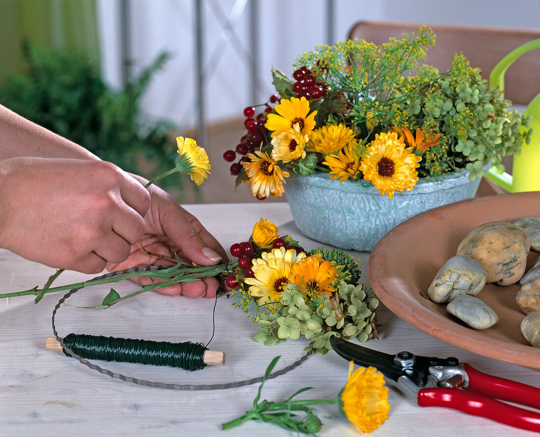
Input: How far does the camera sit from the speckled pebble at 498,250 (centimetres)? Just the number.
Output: 85.2
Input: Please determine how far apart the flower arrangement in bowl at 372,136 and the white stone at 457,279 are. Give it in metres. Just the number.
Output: 0.250
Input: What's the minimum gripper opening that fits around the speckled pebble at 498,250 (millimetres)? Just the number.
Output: 69
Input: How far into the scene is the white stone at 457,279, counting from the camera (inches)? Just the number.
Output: 32.0
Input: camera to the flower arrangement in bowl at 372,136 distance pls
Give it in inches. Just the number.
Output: 39.2
